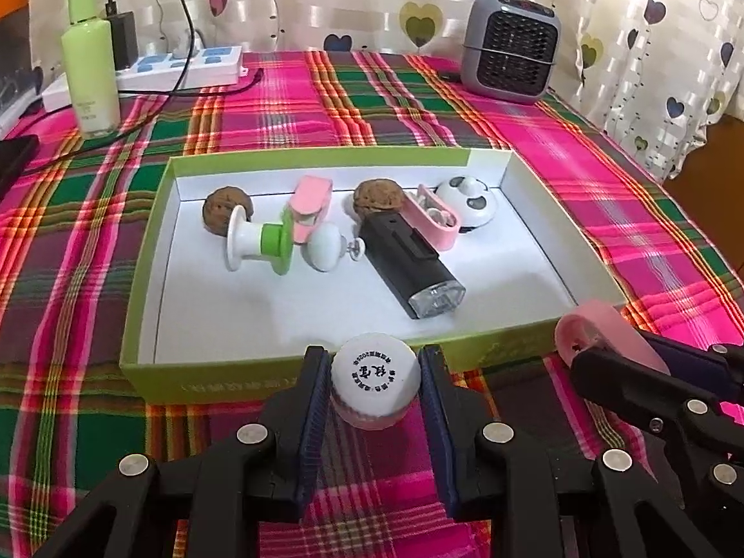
- which direction does the white panda-faced gadget need to be dragged to reach the power strip, right or left?
= left
- What is the camera-frame offset (left/right, up/down, forward/back) of the small grey heater at (511,48) relative to the white knob at (321,248)? Answer in centimeters.
= right 18.9, up 23.9 and forward 19.6
- Relative to the black torch at (411,264), how far left/right, up/down and forward/back is the shallow green box at (243,379), using the camera's directions? Answer in centimeters.
= left 6.9, down 4.3 and back 5.8
- To bring the power strip to the white cap at (375,386), is the motion to the right or to the left in the image?
= right
- To get to the white cap at (375,386), must the green bottle move right or left in the picture?
= right
